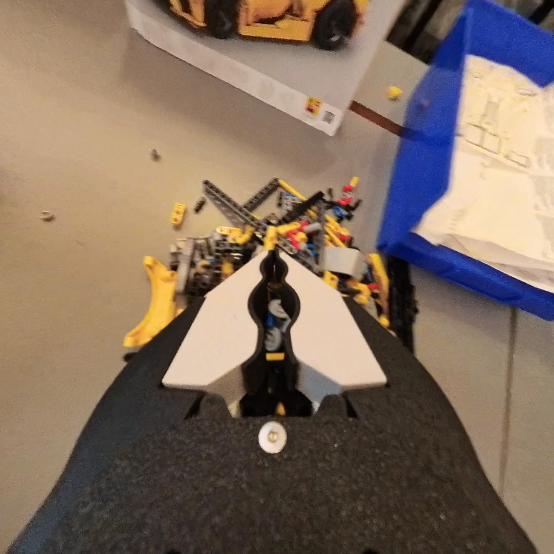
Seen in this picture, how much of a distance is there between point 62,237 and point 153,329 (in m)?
0.114

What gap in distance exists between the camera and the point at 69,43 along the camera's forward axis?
0.251 m

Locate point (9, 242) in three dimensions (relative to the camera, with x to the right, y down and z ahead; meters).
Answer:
(-0.216, -0.028, 0.188)

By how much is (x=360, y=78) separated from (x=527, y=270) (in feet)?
0.824

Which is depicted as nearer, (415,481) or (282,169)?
(415,481)

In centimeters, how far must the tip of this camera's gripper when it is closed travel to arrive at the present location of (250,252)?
6.4

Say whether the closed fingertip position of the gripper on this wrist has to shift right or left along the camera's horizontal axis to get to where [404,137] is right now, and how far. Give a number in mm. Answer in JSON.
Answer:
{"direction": "right", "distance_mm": 165}

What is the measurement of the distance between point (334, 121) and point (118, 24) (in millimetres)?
277

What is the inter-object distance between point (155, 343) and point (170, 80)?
32.0 centimetres

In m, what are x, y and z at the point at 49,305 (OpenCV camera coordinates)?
(-0.178, 0.022, 0.182)

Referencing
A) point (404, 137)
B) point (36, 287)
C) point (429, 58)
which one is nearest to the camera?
point (36, 287)

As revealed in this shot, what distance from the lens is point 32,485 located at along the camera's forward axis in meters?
0.152

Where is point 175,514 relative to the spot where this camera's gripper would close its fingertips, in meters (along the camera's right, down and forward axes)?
(-0.017, 0.056, -0.112)

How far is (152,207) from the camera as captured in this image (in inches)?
8.70

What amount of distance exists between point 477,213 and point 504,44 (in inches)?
9.26

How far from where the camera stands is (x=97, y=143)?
227 mm

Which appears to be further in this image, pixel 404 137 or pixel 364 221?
pixel 404 137

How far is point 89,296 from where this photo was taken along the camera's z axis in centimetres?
19.0

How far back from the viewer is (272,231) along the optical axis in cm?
20.3

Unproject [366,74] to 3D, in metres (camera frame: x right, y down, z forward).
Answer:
(0.130, -0.294, 0.338)

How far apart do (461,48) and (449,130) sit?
0.374ft

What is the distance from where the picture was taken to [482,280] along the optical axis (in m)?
0.217

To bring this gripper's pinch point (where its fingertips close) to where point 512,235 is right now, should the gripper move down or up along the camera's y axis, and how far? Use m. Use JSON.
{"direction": "up", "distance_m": 0.023}

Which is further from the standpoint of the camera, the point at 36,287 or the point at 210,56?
the point at 210,56

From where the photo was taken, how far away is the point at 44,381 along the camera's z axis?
0.553 feet

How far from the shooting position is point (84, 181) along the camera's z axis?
21.4cm

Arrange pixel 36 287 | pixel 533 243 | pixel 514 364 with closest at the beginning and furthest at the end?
pixel 36 287
pixel 533 243
pixel 514 364
